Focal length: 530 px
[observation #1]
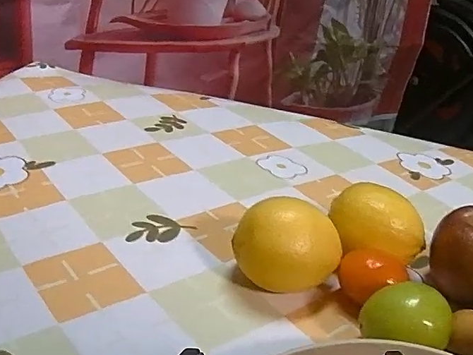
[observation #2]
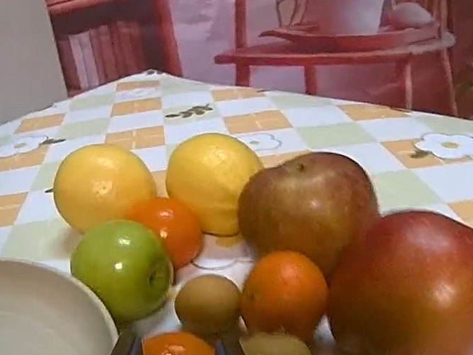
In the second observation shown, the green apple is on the left.
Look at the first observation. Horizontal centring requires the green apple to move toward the left.
